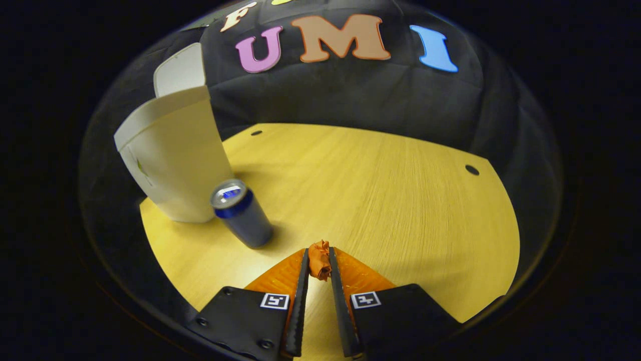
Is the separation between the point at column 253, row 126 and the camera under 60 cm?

no

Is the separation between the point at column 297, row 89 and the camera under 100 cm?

yes

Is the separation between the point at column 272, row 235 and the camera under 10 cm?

no

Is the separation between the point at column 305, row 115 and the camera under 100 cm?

yes

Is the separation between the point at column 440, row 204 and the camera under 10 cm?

no

